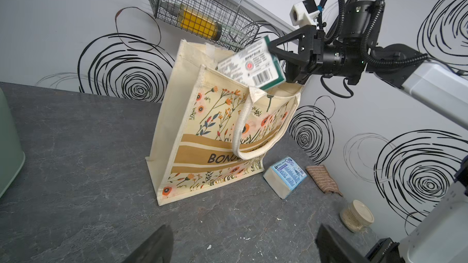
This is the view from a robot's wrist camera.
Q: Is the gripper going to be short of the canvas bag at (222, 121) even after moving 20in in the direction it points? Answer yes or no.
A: no
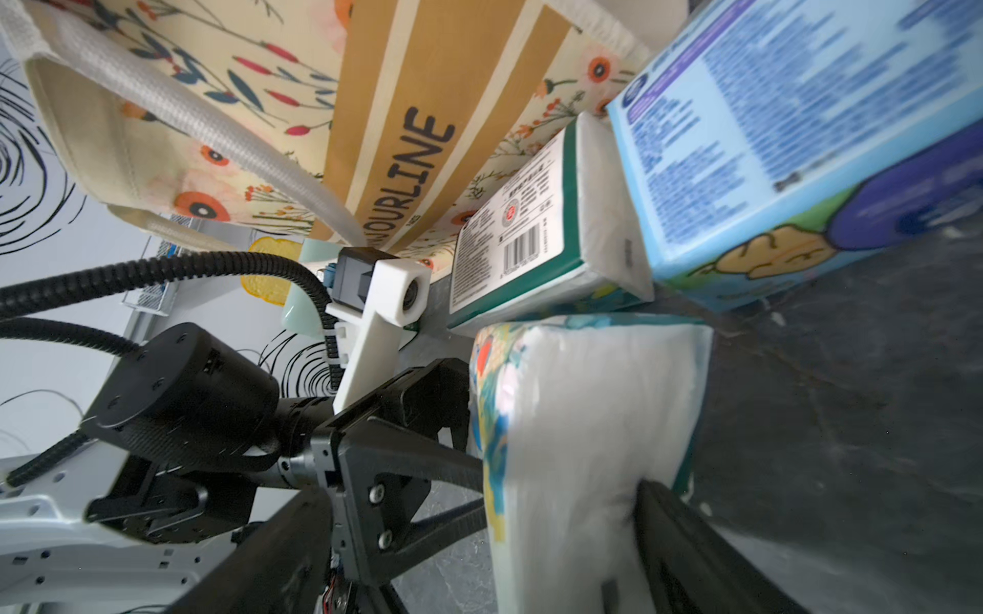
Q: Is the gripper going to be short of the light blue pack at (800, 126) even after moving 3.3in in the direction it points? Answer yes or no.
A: no
